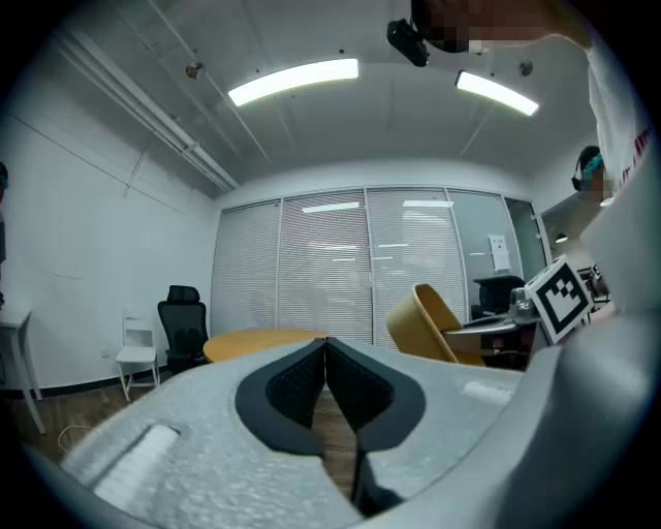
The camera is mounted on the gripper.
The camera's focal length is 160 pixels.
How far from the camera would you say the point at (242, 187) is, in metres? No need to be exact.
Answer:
~2.22 m
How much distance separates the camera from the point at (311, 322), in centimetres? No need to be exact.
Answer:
~170 cm
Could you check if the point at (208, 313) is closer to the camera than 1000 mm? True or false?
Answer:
false
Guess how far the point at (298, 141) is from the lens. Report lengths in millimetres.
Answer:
~2213 mm
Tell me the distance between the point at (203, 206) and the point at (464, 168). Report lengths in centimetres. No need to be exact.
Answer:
~418 cm
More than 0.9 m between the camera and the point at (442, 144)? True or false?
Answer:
true
